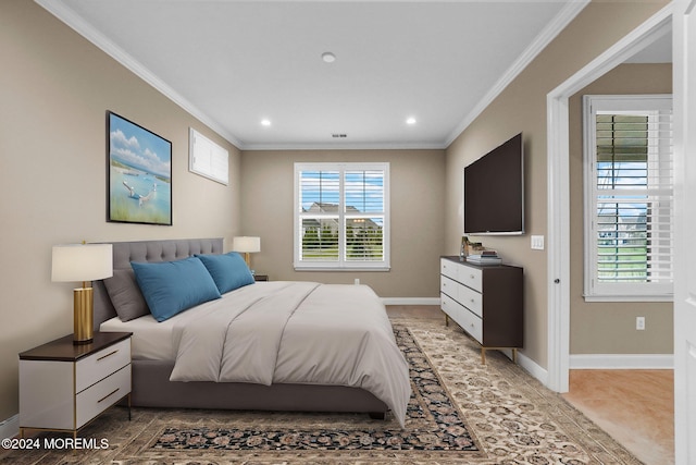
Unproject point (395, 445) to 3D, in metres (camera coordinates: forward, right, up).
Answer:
(1.98, 0.27, -1.22)

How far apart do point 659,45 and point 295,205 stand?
4739mm

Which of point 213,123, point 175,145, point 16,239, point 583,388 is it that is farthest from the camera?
point 213,123

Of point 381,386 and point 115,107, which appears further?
point 115,107

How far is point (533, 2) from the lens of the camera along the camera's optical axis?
2.34 meters

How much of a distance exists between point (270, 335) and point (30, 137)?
1934 millimetres

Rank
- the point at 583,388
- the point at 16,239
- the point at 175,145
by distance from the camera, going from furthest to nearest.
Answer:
the point at 175,145
the point at 583,388
the point at 16,239

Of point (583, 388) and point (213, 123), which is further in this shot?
point (213, 123)

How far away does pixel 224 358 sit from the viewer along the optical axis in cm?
224

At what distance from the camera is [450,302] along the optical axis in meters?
4.21

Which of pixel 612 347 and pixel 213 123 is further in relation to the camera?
pixel 213 123

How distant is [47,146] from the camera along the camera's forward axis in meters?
2.27

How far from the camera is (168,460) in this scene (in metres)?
1.86

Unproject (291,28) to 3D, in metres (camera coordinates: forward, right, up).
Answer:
(2.61, -0.42, 1.53)

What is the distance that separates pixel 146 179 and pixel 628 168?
14.3ft

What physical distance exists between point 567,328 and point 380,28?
2.67 m

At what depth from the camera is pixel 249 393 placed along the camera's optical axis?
7.50 feet

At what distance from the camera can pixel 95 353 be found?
2008mm

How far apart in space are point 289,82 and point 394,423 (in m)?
3.13

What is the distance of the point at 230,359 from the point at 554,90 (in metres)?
3.02

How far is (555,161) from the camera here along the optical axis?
8.74 ft

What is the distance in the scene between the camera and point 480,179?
4023 millimetres

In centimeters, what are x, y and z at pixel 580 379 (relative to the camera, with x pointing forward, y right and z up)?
(285, 191, -121)
